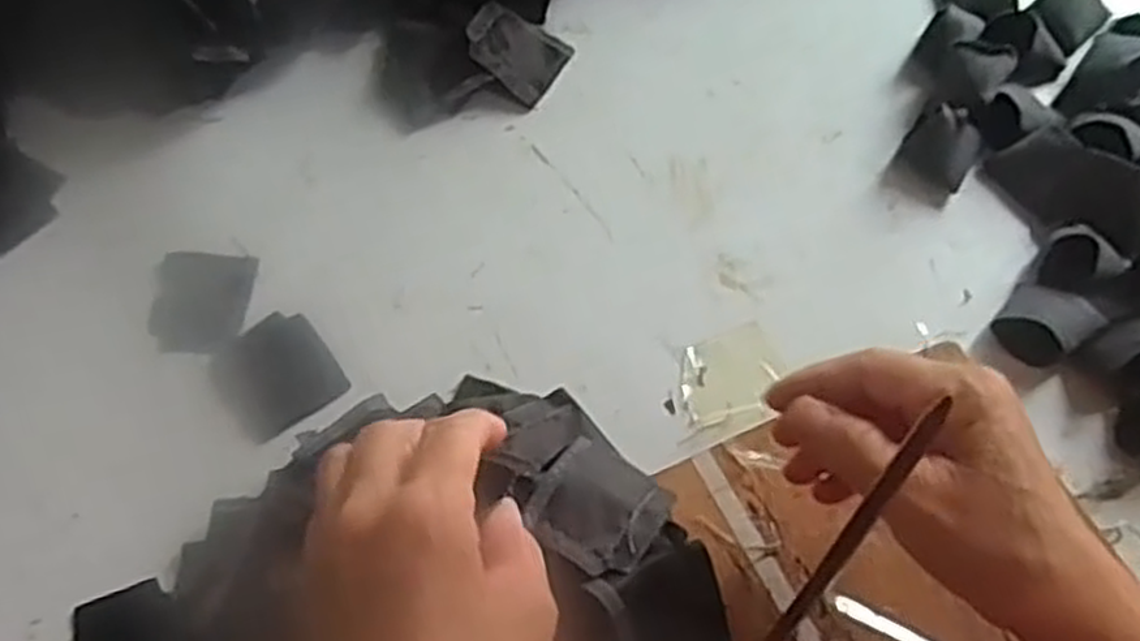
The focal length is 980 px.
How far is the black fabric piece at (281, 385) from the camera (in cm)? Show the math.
Edge pixels: (230, 404), (326, 343)
Physical size: about 5.5 cm
Size in pixels = sqrt((326 - 230)^2 + (404 - 343)^2) = 114 px
Distance from the camera = focal length * physical size / size in pixels = 980 * 5.5 / 114 = 47.3 cm
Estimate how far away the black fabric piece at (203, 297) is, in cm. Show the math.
Edge pixels: (151, 302), (250, 302)
Physical size: about 4.9 cm
Size in pixels = 250 - 151 = 99 px
Distance from the camera = focal length * physical size / size in pixels = 980 * 4.9 / 99 = 48.5 cm
